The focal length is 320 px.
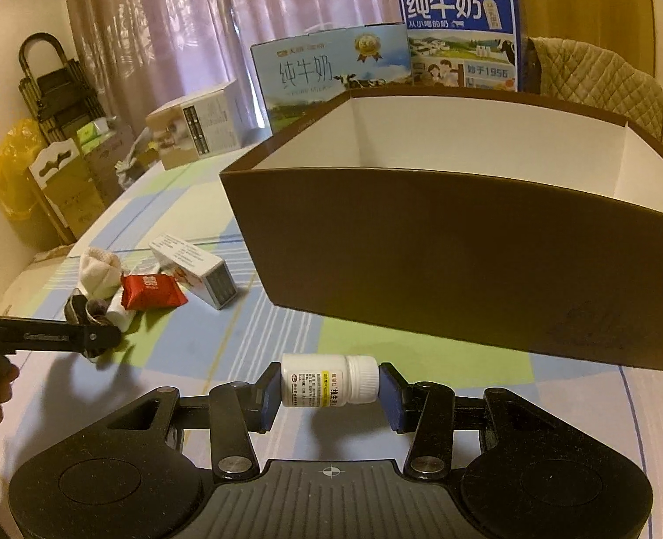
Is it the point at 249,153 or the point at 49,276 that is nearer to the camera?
the point at 249,153

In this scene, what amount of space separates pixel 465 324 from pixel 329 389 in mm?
113

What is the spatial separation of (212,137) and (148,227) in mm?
254

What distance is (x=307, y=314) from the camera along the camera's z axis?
0.816 ft

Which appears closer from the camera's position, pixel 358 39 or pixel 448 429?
pixel 448 429

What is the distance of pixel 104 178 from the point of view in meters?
1.013

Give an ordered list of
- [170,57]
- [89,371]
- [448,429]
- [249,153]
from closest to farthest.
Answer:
[448,429] < [249,153] < [89,371] < [170,57]

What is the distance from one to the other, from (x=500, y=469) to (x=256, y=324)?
22.0 centimetres

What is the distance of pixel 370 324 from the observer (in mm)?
230

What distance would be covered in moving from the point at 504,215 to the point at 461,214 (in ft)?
0.069

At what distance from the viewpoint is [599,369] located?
15.9cm

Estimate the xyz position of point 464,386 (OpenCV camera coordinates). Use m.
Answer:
(0.081, 0.070, 0.180)

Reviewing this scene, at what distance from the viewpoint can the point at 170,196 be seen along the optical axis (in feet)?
1.642

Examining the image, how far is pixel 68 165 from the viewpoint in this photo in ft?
3.395

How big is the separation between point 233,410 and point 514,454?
6.9 cm

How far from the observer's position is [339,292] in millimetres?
221

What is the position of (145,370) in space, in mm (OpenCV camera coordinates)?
(-152, 80, 229)

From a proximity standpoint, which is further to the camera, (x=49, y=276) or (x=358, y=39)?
(x=49, y=276)

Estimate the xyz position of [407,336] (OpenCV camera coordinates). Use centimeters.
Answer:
(5.2, 4.5, 21.7)

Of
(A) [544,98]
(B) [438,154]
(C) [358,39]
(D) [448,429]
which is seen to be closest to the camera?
(D) [448,429]

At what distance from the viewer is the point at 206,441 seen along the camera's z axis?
0.577ft

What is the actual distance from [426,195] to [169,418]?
0.449 ft

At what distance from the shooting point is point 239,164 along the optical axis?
20.4 centimetres
